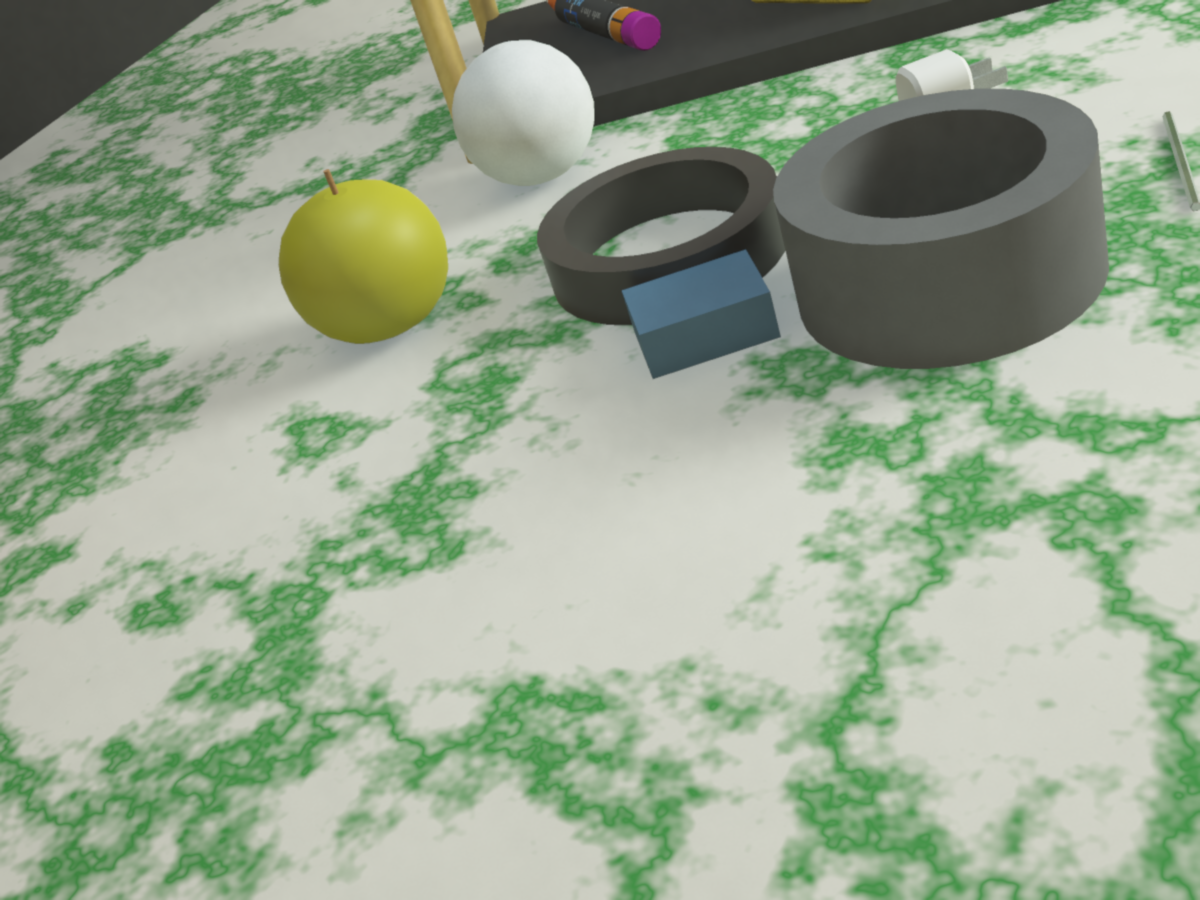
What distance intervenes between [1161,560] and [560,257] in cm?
26.5

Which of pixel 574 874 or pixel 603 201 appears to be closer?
pixel 574 874

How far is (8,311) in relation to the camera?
2.430 feet

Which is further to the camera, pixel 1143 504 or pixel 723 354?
pixel 723 354

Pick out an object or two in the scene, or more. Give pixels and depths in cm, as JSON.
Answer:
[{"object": "block", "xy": [701, 314], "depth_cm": 51.5}]

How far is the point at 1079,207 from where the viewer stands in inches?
18.39

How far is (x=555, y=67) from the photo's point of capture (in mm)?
651

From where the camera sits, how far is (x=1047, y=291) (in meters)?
0.472

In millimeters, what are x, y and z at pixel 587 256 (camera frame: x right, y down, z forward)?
(-5, -74, 563)

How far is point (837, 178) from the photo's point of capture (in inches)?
20.70

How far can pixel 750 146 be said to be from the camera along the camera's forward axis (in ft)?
2.162

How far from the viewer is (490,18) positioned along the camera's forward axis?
857 millimetres

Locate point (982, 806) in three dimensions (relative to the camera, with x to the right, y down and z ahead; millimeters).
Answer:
(89, 83, 341)

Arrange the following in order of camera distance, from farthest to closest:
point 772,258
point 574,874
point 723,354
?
point 772,258, point 723,354, point 574,874

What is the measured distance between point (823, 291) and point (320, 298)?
7.87 inches

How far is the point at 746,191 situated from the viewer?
592 millimetres

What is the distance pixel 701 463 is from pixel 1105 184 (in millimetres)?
201

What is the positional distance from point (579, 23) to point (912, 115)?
0.305 m
